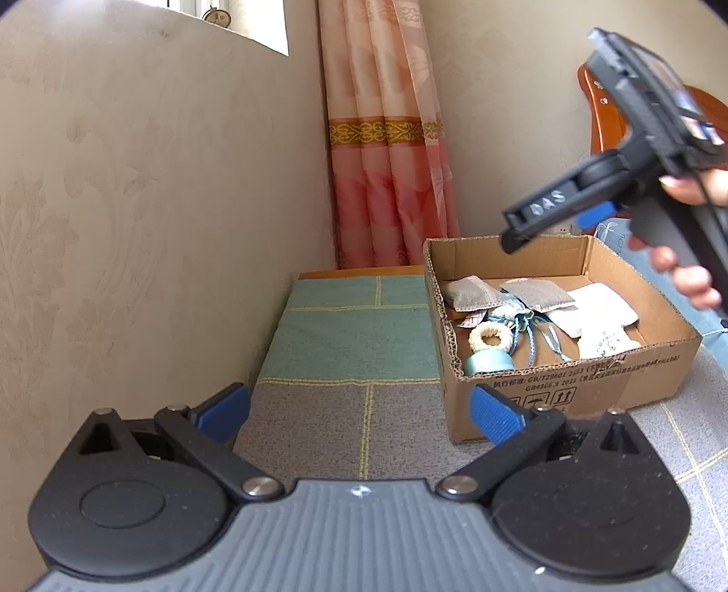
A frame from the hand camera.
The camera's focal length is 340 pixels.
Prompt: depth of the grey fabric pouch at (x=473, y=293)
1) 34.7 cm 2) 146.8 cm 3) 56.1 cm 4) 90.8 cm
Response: 1

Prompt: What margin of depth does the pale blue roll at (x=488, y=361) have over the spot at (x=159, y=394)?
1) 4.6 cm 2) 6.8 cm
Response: 1

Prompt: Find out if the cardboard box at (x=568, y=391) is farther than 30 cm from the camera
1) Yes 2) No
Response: 2

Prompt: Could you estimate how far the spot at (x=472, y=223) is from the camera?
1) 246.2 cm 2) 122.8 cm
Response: 2

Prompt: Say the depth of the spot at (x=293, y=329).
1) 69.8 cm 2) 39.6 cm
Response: 2

